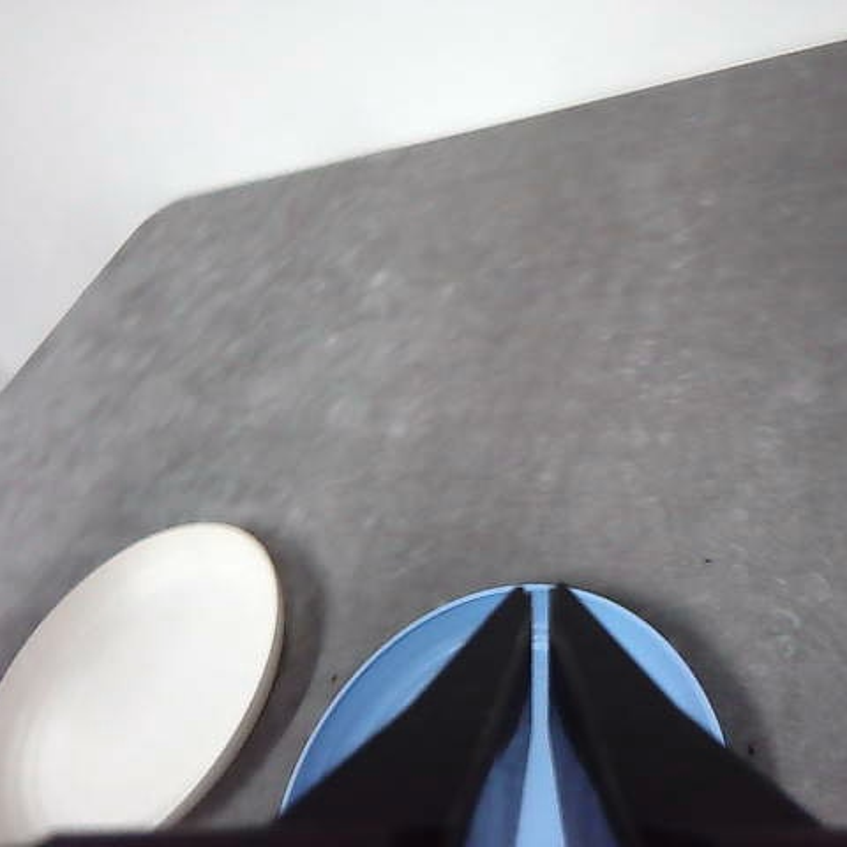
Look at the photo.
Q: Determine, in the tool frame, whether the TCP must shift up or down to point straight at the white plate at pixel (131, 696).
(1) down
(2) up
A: (1) down
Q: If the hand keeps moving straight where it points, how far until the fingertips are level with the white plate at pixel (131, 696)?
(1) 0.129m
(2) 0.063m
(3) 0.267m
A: (3) 0.267m
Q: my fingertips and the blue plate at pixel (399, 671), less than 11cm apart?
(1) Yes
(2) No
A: (2) No
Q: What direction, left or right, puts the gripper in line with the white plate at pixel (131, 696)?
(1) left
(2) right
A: (1) left
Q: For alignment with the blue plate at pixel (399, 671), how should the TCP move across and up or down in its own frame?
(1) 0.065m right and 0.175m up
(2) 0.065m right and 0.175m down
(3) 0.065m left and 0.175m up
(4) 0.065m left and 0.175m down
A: (4) 0.065m left and 0.175m down
